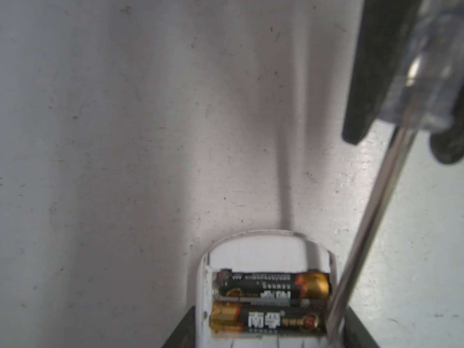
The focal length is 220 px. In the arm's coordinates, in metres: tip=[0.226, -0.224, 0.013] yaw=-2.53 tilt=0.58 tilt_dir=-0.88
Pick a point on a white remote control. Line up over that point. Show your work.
White remote control: at (264, 252)
Going straight down, the gripper lands at: (260, 318)
Error right in the picture ~ 0.003 m
Error up in the picture ~ 0.026 m
Picture right, in the arm's axes = (cos(yaw), sin(yaw)) = (cos(-2.53), sin(-2.53)) = (-0.819, -0.574)
Picture up, in the arm's axes = (-sin(yaw), cos(yaw)) = (0.574, -0.819)
Move = error right * picture right + error up * picture up = 0.003 * (-0.819, -0.574) + 0.026 * (0.574, -0.819) = (0.012, -0.023) m
Target = tip + move = (0.226, -0.224) + (0.012, -0.023) = (0.238, -0.247) m
Distance to move = sqrt(0.012**2 + (-0.023)**2) = 0.026 m
Lined up before moving (within 0.02 m)? 0.026 >= 0.02, so no
